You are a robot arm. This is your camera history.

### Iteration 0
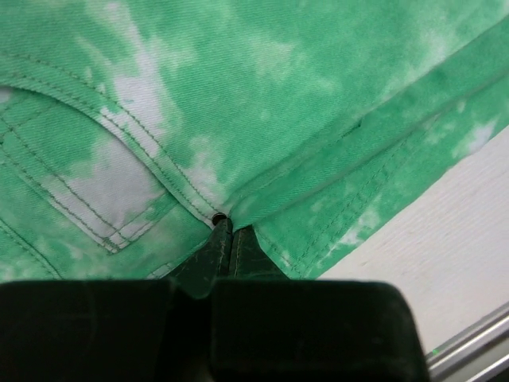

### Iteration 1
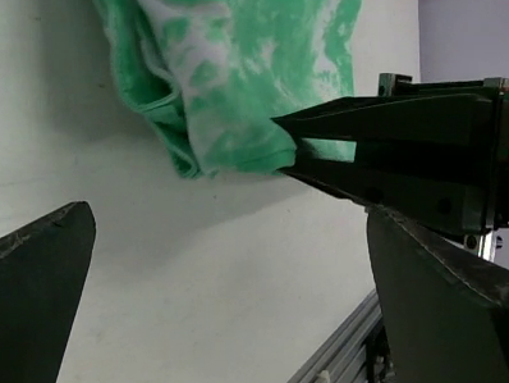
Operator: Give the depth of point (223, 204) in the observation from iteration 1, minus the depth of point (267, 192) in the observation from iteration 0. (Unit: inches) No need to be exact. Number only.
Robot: 9
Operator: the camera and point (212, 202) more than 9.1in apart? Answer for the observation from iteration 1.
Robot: Yes
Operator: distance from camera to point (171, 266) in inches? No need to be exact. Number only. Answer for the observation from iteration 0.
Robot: 6
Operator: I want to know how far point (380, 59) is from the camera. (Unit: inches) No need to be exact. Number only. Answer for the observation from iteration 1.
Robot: 27
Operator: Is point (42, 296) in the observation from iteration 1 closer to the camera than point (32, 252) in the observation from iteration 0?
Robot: Yes
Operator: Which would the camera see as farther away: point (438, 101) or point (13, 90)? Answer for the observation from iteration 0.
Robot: point (438, 101)
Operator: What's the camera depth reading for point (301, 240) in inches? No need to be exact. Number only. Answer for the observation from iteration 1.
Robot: 19
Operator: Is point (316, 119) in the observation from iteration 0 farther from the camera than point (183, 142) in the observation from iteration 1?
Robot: No
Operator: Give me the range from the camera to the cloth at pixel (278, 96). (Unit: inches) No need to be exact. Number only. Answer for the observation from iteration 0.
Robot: 6
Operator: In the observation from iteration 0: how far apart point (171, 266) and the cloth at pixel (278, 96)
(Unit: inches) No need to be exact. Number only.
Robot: 4
